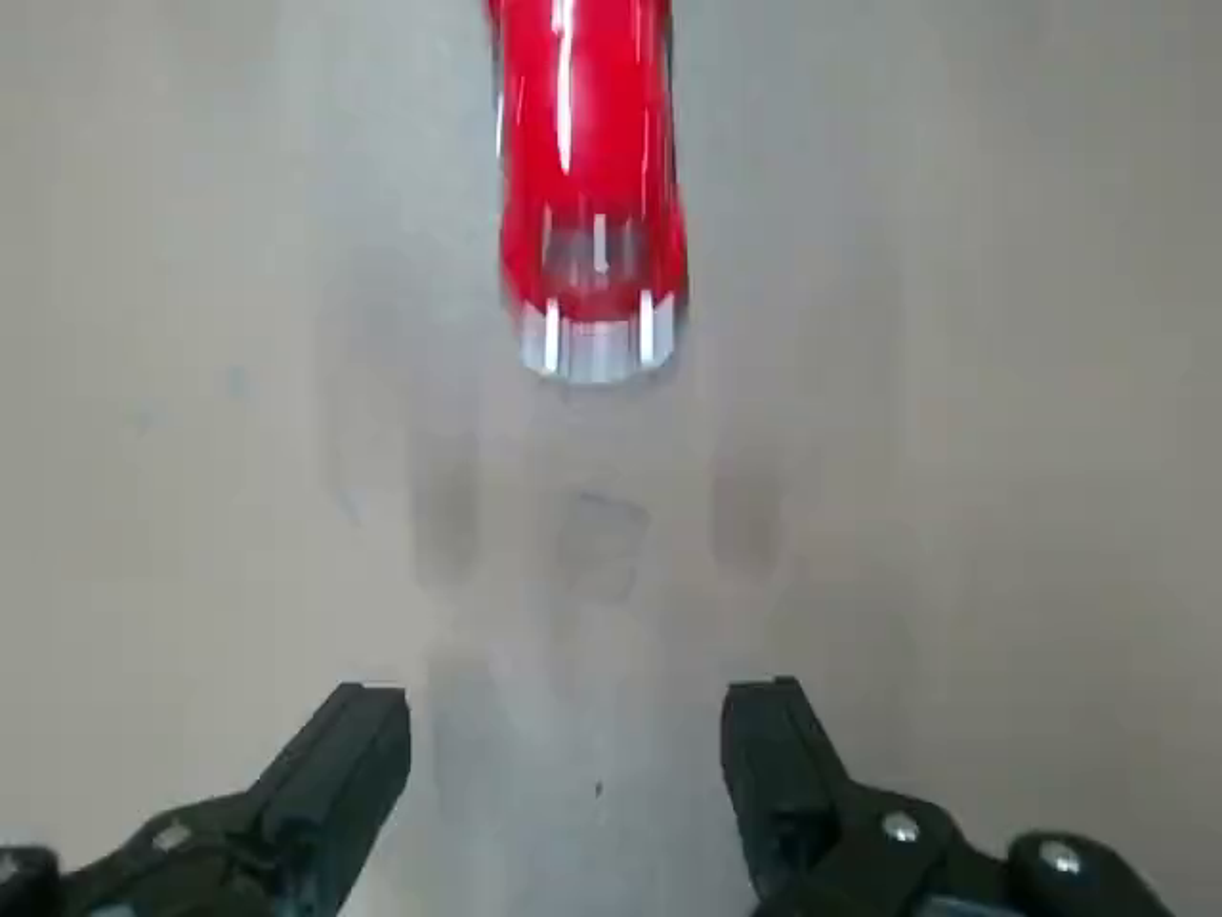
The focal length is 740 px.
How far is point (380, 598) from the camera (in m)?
0.21
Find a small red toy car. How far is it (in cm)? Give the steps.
Position in the image: (592, 224)
Edges: (505, 194), (677, 186)
Span in the image = √((677 − 505)² + (194 − 186)²) = 172 px
True span ≈ 4.1 cm
Depth = focal length × true span ÷ span in the image = 740 × 4.1 ÷ 172 = 17.6 cm
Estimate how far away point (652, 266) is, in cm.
18.4
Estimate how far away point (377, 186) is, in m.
0.20
